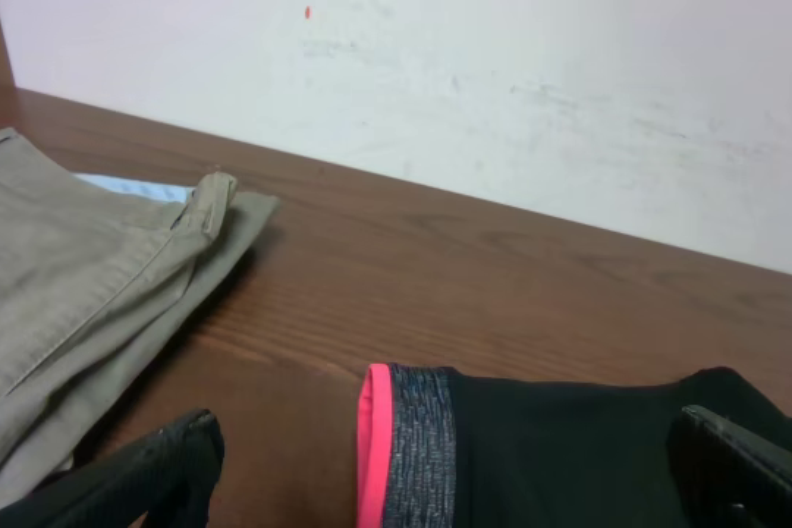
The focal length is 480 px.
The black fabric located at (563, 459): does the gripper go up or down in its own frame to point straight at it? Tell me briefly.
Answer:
Shift down.
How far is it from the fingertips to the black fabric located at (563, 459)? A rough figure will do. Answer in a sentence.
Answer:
The black fabric located at (563, 459) lies roughly 21cm from the fingertips.
